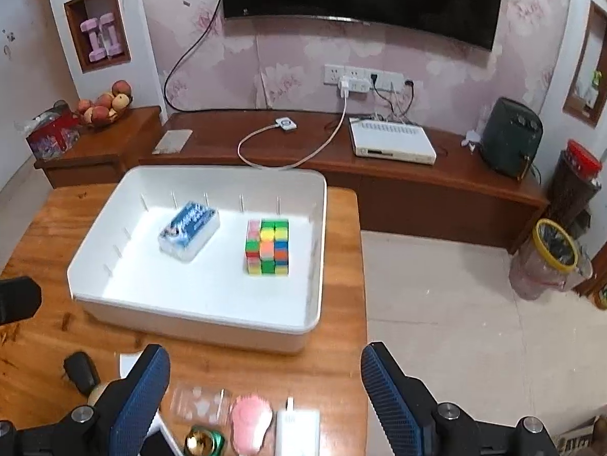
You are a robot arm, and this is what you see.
Relative to the colourful puzzle cube at column 266, row 242, tell me if the white tray at column 120, row 275 is right or left in the image.
=> Left.
With fingers that open to 10 cm, is the colourful puzzle cube at column 266, row 242 narrow enough for the gripper to close around it?
=> Yes.
